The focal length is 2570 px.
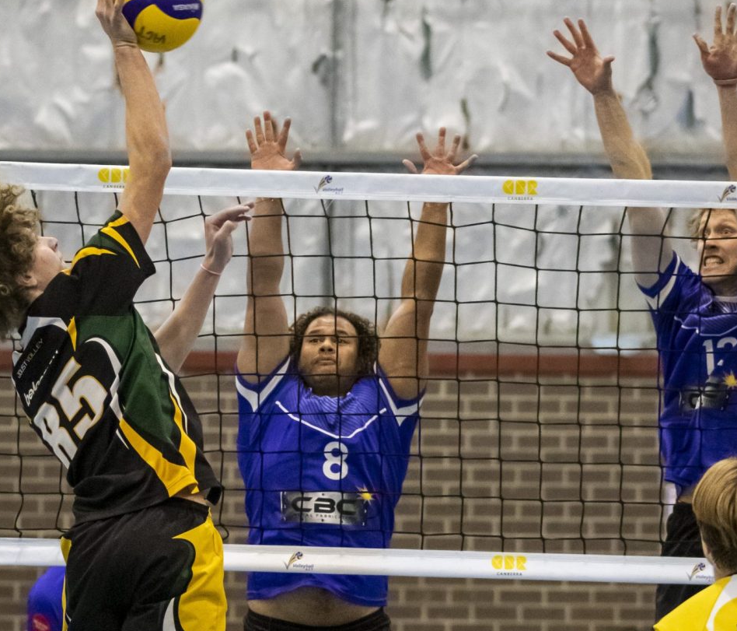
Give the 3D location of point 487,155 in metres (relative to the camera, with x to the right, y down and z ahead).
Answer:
(0.88, -1.18, 18.97)

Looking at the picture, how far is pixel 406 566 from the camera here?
28.6 ft

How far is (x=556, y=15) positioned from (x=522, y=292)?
213 centimetres

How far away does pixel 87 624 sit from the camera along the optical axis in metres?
6.46

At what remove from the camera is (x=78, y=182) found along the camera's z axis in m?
8.71

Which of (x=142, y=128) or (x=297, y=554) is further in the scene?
(x=297, y=554)

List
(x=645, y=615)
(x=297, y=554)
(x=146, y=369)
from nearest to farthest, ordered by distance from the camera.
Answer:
(x=146, y=369) → (x=297, y=554) → (x=645, y=615)

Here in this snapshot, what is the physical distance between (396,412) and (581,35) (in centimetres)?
160

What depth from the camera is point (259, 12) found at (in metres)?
19.3

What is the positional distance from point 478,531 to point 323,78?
3.68m

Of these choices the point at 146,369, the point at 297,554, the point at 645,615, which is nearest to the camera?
the point at 146,369

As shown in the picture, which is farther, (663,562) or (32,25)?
(32,25)

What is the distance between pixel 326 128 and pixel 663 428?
10447mm

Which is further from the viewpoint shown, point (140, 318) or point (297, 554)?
point (297, 554)

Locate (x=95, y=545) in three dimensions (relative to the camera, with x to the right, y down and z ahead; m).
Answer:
(-0.68, 0.58, 6.42)

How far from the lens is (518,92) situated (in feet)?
62.8

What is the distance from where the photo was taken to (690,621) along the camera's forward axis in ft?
17.1

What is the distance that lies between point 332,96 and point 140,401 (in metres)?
12.9

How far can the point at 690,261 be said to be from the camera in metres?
16.5

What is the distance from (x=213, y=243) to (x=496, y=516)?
1038cm

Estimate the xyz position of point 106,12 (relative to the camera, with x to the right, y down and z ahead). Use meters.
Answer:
(-0.71, -0.82, 6.98)

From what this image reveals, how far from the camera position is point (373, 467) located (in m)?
9.12

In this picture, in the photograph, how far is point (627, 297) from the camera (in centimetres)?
1897
